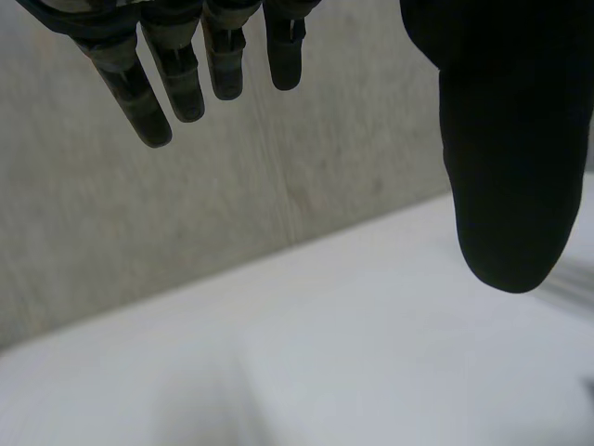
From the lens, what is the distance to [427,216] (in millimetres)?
764

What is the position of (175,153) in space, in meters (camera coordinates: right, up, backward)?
(-0.212, 0.125, -0.631)

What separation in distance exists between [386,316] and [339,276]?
0.456 ft

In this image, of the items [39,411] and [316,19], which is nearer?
[39,411]

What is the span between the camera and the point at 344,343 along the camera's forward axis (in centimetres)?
44.2

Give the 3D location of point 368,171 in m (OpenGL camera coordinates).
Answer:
(0.149, 0.116, -0.775)

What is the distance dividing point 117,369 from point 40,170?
332 millimetres

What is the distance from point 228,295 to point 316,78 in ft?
1.407

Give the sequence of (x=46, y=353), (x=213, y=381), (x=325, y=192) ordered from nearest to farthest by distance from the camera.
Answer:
(x=213, y=381) < (x=46, y=353) < (x=325, y=192)

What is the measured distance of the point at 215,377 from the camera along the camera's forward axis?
0.433 meters

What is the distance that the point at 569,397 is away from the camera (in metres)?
0.318

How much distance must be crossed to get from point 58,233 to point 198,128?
0.289 metres

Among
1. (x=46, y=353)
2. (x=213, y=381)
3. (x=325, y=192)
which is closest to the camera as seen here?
(x=213, y=381)

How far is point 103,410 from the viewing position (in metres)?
0.420

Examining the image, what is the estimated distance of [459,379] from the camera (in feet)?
1.177

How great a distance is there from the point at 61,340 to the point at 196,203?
0.315 meters

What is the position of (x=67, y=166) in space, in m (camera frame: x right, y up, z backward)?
(-0.369, 0.095, -0.578)

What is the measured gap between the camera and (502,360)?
1.219 feet

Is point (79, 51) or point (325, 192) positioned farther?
point (325, 192)

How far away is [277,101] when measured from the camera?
2.200 feet

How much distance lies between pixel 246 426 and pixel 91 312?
1.411ft

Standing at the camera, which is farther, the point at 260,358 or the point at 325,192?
the point at 325,192

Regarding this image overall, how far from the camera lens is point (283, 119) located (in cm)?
68.3
